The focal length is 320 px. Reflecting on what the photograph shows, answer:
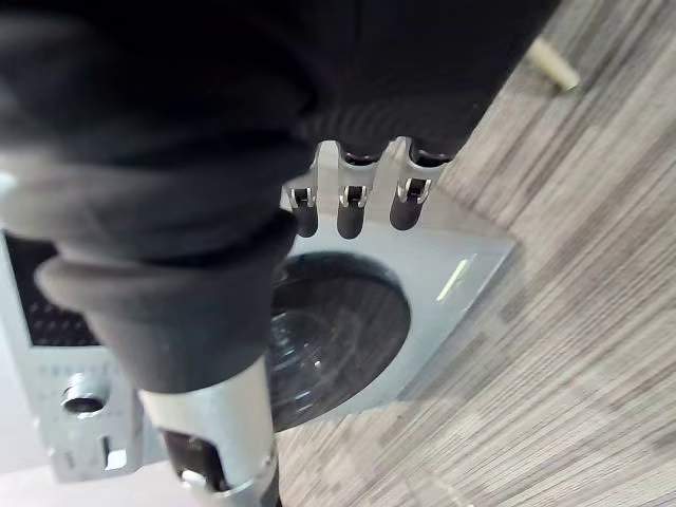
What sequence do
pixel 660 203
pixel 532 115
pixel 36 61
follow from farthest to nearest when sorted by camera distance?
1. pixel 532 115
2. pixel 660 203
3. pixel 36 61

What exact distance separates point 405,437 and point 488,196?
71.8cm

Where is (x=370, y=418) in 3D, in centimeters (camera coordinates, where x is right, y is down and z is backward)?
(13.8, 52.0, -108.5)

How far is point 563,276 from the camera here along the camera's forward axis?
1.913ft

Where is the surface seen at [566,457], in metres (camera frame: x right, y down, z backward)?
(0.442, 0.358, -0.588)

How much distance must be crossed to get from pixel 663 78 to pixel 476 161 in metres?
0.313

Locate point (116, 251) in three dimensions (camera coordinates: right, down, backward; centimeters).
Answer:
(-2.7, -0.2, -4.1)

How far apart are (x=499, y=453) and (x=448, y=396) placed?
153 mm

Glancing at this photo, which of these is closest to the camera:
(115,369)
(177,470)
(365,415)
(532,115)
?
(177,470)

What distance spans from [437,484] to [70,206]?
1053 mm

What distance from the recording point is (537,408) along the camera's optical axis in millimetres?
631

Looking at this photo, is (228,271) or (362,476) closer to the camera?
(228,271)

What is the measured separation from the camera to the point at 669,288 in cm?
46.4

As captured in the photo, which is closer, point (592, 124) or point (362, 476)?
point (592, 124)

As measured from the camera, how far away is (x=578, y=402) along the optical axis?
57.0cm

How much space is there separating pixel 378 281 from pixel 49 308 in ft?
1.282

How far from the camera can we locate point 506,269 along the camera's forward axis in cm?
66.9

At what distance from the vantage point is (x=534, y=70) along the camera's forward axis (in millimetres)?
605

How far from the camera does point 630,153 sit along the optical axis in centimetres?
49.6

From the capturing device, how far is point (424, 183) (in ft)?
0.494

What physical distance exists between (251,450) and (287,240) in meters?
0.045

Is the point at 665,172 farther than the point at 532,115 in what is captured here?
No

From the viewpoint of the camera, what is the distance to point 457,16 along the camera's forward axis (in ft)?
0.143
